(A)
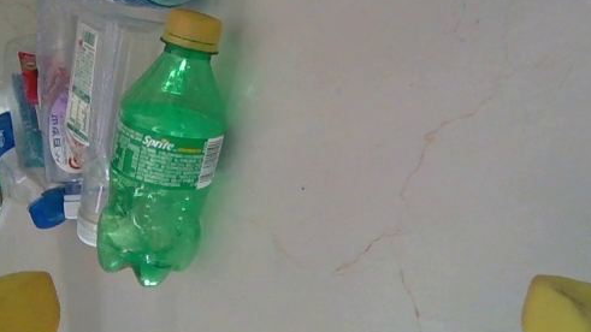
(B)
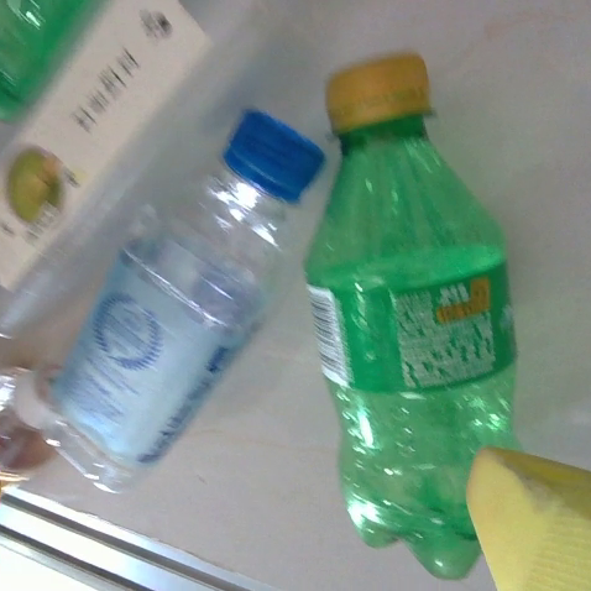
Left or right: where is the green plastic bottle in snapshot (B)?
Left

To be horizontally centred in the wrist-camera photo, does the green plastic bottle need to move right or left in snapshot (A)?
Right

